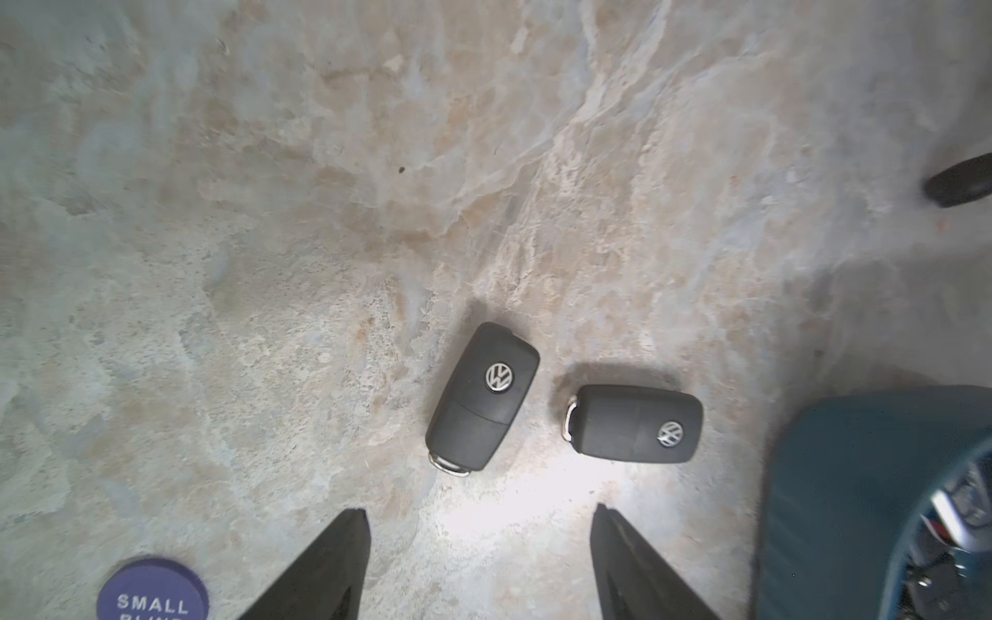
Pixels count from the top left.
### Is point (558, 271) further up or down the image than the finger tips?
up

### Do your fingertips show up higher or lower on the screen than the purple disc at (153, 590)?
higher

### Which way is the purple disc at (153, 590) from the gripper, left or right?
left

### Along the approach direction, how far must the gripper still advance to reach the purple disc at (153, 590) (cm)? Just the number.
2.9

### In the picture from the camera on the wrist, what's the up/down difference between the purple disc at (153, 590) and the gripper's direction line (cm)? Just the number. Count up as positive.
-8.9

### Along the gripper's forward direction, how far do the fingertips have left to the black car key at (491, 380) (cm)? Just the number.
6.1

